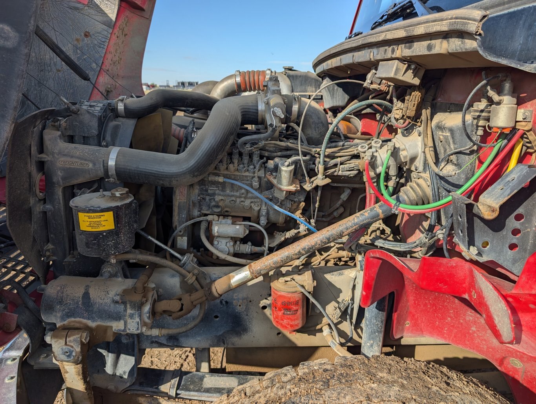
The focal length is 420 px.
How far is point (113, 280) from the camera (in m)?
1.280
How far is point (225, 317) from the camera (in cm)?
137.9
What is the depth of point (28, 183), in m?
1.208
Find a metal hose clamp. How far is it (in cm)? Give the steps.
Location: (112, 163)
Endpoints: (111, 178), (114, 146)
Size in pixels = √((114 − 111)² + (178 − 146)²) = 32 px
True size ≈ 9.7 cm
Distance = focal length × true size ÷ size in pixels = 420 × 9.7 ÷ 32 = 127.3 cm
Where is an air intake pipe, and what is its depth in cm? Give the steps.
Location: (194, 153)
Endpoints: (108, 177), (263, 105)
Size in pixels = √((263 − 108)² + (177 − 105)²) = 171 px
True size ≈ 51.8 cm
Distance = focal length × true size ÷ size in pixels = 420 × 51.8 ÷ 171 = 127.2 cm
